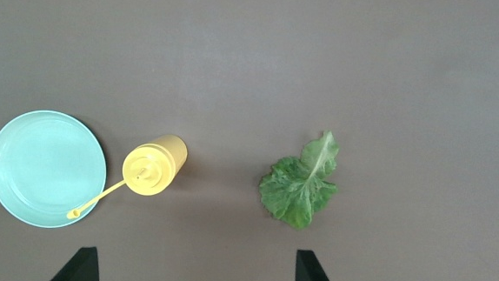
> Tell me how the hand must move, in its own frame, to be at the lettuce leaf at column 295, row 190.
right: 0.136 meters, down: 0.079 meters and forward: 0.393 meters
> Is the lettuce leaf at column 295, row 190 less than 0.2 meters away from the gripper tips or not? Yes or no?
no
